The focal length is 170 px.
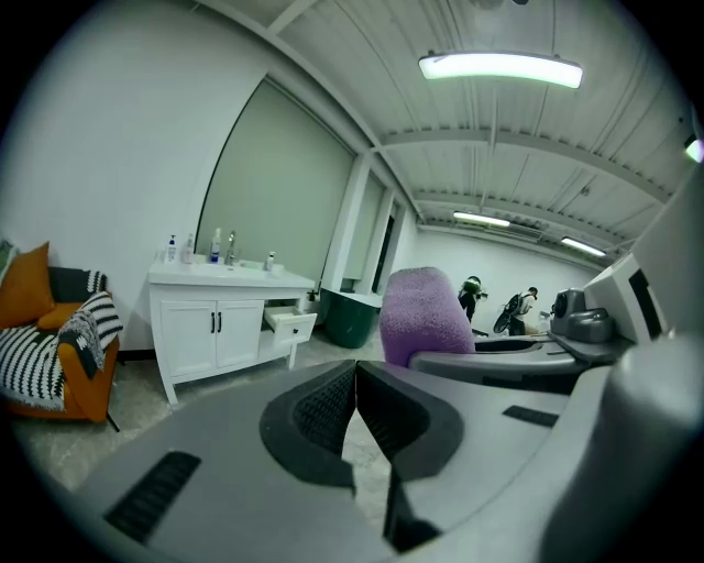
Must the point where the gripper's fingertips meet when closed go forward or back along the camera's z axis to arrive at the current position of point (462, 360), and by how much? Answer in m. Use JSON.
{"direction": "back", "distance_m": 0.034}

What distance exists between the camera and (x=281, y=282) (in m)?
0.999

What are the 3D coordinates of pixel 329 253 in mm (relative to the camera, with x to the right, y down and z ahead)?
(-334, -357, 2247)

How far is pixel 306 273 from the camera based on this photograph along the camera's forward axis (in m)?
2.046

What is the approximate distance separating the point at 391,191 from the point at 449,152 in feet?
4.090

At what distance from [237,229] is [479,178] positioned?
3.430m

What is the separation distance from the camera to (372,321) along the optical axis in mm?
1828

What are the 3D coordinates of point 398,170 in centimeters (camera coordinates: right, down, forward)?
(76.7, -185.7, 249.7)

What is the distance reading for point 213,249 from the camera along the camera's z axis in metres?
0.909

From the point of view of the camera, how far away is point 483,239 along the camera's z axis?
3.649m

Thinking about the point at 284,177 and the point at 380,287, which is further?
the point at 380,287

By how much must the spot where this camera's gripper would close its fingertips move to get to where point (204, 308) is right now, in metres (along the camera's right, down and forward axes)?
(-0.771, 0.095, 0.563)

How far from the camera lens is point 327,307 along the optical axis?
5.941 ft

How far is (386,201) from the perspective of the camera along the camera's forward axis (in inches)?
114.73

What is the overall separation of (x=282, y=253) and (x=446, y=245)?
4.194 meters

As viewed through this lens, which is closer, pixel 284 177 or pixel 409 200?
pixel 284 177

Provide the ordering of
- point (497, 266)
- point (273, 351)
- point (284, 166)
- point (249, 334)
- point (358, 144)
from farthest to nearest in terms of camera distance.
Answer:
point (497, 266) > point (358, 144) > point (284, 166) > point (273, 351) > point (249, 334)

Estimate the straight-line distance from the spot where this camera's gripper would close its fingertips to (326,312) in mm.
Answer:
1800

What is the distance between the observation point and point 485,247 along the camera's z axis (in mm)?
3618

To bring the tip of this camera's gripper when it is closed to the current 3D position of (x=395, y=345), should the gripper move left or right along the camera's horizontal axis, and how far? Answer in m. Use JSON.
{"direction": "right", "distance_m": 0.024}

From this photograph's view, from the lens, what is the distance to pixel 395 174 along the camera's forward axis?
2548mm

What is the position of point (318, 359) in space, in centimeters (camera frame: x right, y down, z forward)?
(-35.1, 79.3, 153.9)

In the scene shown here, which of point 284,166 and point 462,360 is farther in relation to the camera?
point 284,166

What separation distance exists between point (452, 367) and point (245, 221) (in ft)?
5.436

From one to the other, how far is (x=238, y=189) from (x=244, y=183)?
0.083 m

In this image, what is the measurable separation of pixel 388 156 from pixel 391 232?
1734 millimetres

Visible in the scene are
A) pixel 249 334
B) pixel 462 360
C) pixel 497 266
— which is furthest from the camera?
pixel 497 266
